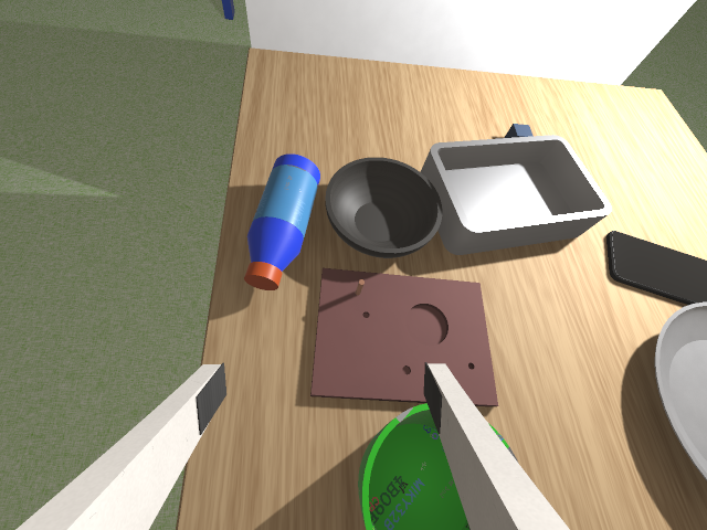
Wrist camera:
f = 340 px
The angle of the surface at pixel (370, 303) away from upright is 90°.
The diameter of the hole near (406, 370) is 7 millimeters.
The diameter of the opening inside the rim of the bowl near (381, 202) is 110 millimeters.
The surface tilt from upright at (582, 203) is 0°.
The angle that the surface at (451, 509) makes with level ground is 0°.
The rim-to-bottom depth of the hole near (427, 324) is 5 millimeters.
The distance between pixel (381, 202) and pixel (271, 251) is 149 millimeters.
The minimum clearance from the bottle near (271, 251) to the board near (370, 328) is 26 millimeters.
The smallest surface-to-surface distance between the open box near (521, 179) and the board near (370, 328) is 35 millimeters.
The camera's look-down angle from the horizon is 62°.
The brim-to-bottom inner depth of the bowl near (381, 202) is 35 millimeters.
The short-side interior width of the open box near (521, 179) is 104 millimeters.
